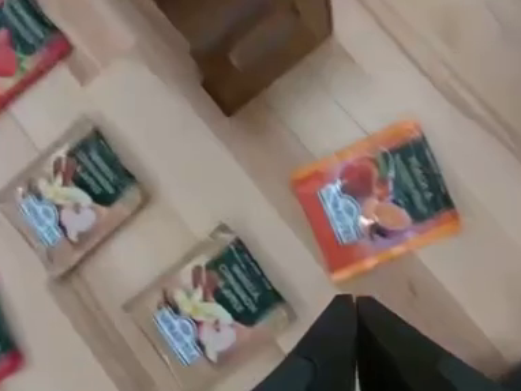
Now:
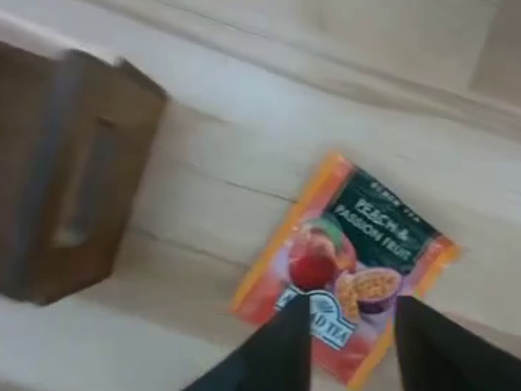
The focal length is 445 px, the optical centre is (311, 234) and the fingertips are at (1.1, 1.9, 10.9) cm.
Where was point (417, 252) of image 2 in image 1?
[431, 213]
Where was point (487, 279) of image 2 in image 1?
[469, 261]
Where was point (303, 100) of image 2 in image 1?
[412, 78]
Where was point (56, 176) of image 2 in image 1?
[254, 14]
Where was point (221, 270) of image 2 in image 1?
[298, 152]
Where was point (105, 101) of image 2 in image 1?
out of view
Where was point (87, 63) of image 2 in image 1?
out of view
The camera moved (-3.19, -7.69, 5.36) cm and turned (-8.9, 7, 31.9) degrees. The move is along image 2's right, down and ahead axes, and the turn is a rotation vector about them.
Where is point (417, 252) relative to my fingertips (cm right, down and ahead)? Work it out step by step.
Match in image 1: (431, 213)
Lens distortion: small
Corrected for the turn = (431, 213) rotated by (8.9, -7, -31.9) degrees = (331, 101)
Shift in y = 101 - 252 = -151 px
Pixels from centre = 101 - 234 = -133 px
Depth = (focal length * move down - pixels from centre * move ahead) / shift = (445 * (-7.69) - (-133) * 5.36) / (-151) = (-3422.05 - (-712.88)) / (-151) = -2709.17 / (-151) = 17.9 cm
Right of the camera = (x - centre x) * depth / focal length = (417 - 311) * 17.9 / 445 = 4.3 cm
Down from the camera = (y - centre y) * depth / focal length = (252 - 234) * 17.9 / 445 = 0.7 cm
From the fingertips = (right, down, depth) - fingertips = (4.3, 0.7, 17.9) - (1.1, 1.9, 10.9) = (3.2, -1.2, 7.0) cm
Would the fingertips close on that exact spot? no
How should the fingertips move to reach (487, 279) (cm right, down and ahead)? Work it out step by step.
Match in image 1: (469, 261)
Lens distortion: small
Corrected for the turn = (469, 261) rotated by (8.9, -7, -31.9) degrees = (387, 124)
Shift in y = 124 - 279 = -155 px
Pixels from centre = 124 - 234 = -110 px
Depth = (focal length * move down - pixels from centre * move ahead) / shift = (445 * (-7.69) - (-110) * 5.36) / (-155) = (-3422.05 - (-589.6)) / (-155) = -2832.45 / (-155) = 18.3 cm
Right of the camera = (x - centre x) * depth / focal length = (487 - 311) * 18.3 / 445 = 7.2 cm
Down from the camera = (y - centre y) * depth / focal length = (279 - 234) * 18.3 / 445 = 1.9 cm
From the fingertips = (right, down, depth) - fingertips = (7.2, 1.9, 18.3) - (1.1, 1.9, 10.9) = (6.1, 0.0, 7.4) cm
Would the fingertips close on that exact spot? no
